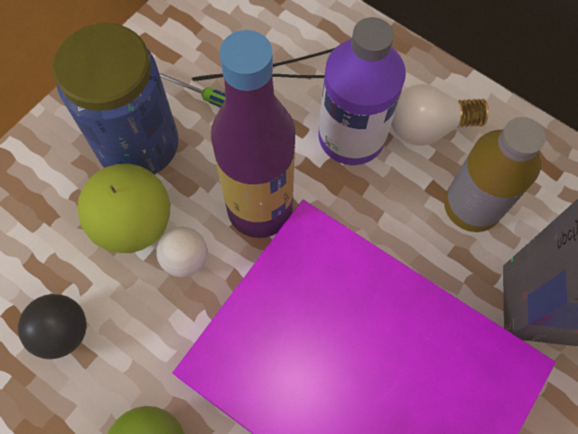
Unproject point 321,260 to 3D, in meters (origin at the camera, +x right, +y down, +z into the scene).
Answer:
(0.027, 0.037, 0.524)

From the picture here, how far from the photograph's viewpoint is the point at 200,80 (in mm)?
618

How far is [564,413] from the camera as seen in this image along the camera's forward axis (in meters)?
0.505

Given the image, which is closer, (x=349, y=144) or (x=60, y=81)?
(x=60, y=81)

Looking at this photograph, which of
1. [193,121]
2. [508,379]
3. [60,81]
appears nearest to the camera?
[60,81]

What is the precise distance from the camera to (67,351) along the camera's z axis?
49.0cm

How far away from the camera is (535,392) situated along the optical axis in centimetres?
48.6

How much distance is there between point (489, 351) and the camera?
49.7 centimetres

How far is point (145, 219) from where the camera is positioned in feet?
1.646

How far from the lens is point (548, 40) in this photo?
0.858m

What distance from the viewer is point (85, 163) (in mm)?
584

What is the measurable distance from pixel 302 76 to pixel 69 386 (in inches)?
13.96

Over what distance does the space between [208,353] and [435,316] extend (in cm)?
18.6

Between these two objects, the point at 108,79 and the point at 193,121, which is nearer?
the point at 108,79

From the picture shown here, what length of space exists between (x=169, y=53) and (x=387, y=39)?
263mm

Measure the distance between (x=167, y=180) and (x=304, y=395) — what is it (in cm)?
23.3

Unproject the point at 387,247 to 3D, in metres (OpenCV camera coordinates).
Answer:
(0.088, 0.027, 0.556)
